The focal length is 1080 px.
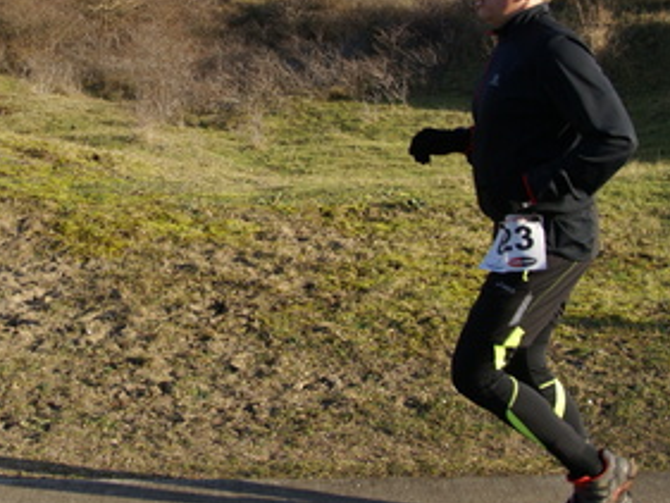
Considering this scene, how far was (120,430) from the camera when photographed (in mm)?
4731

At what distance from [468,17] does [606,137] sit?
957 inches

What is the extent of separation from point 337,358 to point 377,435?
91 centimetres

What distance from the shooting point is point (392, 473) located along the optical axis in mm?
4393

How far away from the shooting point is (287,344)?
584 cm

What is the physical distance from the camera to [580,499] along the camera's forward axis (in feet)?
12.7

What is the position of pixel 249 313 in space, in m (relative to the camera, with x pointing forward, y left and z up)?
(6.25, 0.50, -0.35)

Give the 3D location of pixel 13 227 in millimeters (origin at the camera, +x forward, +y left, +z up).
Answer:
(7588, 2315, 162)

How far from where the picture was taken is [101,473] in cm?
429

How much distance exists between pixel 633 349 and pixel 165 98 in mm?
15028

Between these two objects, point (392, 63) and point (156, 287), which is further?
point (392, 63)

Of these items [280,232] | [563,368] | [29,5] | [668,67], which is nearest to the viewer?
[563,368]

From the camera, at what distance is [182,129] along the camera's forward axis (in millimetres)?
17682

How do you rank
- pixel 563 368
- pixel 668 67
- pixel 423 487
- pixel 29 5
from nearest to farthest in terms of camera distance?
pixel 423 487, pixel 563 368, pixel 668 67, pixel 29 5

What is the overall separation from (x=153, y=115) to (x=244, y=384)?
13.4 metres

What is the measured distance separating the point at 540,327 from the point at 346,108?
1772 centimetres

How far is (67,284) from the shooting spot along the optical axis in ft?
21.7

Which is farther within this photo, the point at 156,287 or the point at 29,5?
the point at 29,5

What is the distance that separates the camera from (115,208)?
8260mm

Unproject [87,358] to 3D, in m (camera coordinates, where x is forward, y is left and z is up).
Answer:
(5.56, 1.28, -0.56)

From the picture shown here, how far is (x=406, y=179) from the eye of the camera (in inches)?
450

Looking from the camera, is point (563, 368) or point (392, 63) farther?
point (392, 63)

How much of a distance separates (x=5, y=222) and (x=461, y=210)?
356 centimetres
